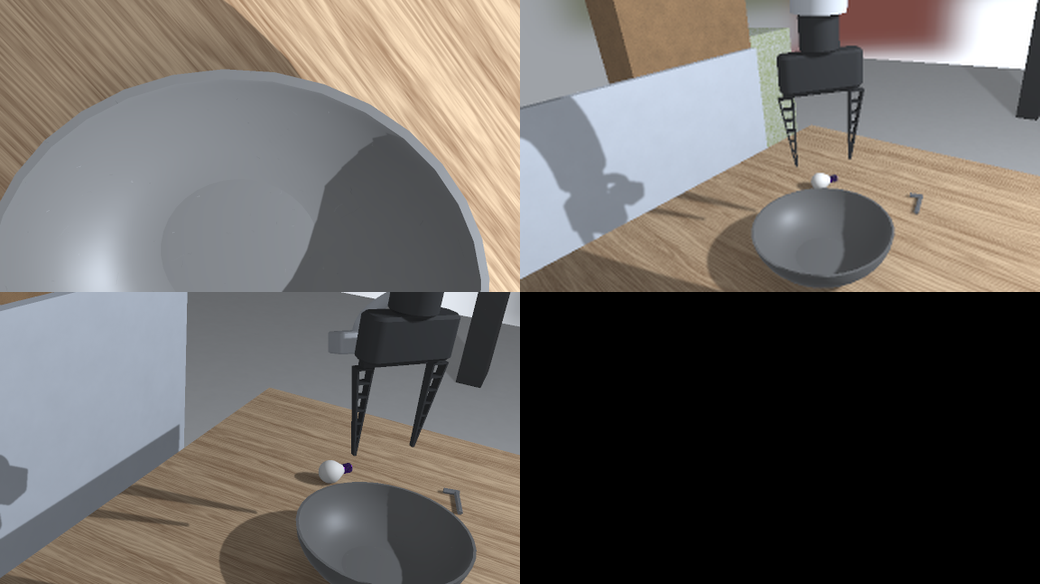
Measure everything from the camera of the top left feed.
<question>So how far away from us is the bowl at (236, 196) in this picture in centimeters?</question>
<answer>21.7 cm</answer>
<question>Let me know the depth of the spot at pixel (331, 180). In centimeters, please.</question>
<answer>21.0 cm</answer>
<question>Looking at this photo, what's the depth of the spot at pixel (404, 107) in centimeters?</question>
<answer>20.9 cm</answer>
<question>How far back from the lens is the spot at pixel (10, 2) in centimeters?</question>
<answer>19.7 cm</answer>
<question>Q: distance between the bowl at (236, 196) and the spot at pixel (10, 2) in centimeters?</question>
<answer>12.5 cm</answer>
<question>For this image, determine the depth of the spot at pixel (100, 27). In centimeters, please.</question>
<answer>20.0 cm</answer>
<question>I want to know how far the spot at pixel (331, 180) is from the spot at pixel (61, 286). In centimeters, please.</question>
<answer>12.5 cm</answer>
